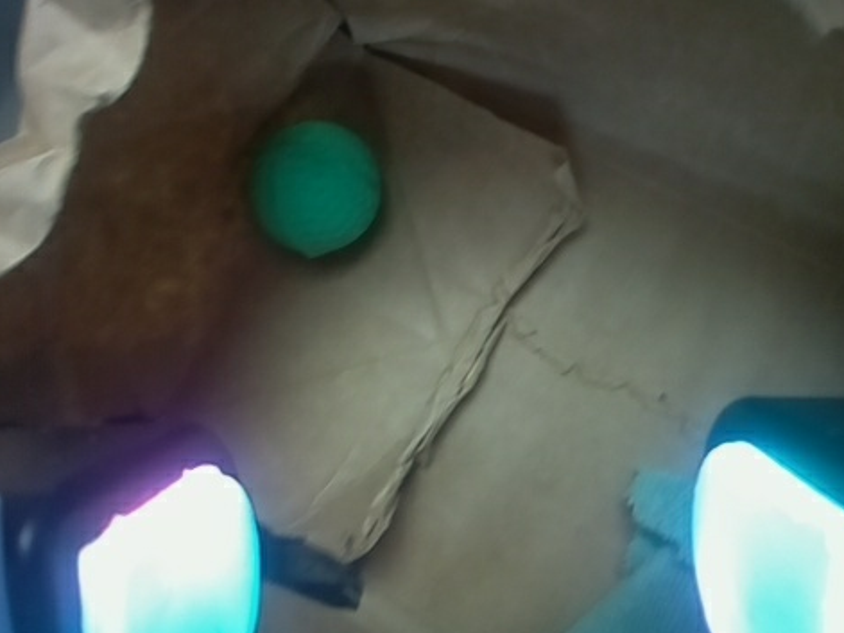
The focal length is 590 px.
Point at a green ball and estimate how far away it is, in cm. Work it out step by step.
Pixel: (318, 173)
Endpoints: (292, 128), (340, 248)
Size in the image = sqrt((340 - 292)^2 + (248 - 128)^2) = 129 px
Actual size ≈ 4.3 cm
Distance from the camera = focal length * actual size / size in the image = 590 * 4.3 / 129 = 19.7 cm
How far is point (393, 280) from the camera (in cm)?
21.4
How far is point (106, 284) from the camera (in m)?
0.187
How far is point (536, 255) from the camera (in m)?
0.204
